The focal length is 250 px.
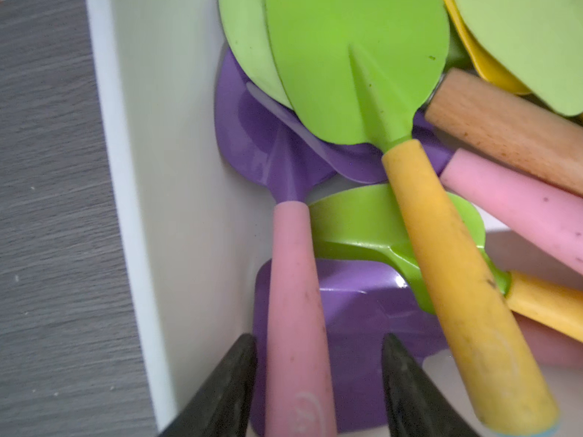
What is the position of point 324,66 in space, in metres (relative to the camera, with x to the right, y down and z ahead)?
(0.013, -0.056, 0.094)

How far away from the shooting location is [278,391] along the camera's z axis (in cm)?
7.1

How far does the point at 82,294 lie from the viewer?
163 millimetres

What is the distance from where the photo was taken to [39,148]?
0.526 ft

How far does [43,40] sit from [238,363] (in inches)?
8.02

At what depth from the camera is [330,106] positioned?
0.10 meters

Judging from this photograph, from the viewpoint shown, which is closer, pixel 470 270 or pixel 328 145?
pixel 470 270

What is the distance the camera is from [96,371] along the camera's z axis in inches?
6.45

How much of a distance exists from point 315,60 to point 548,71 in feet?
0.28

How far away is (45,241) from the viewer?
0.16 metres

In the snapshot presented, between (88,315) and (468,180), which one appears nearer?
(468,180)

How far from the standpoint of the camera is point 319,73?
95 millimetres

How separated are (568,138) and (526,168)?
16mm

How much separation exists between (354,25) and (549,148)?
8.2 centimetres

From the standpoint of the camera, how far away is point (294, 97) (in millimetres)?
97

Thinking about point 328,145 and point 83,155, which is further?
point 83,155

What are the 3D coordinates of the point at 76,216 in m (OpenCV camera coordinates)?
(-0.127, -0.002, 0.160)

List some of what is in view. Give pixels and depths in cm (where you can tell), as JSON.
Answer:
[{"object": "shallow white plastic storage box", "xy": [166, 188]}, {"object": "yellow-handled green shovel", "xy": [462, 303], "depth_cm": 7.3}]
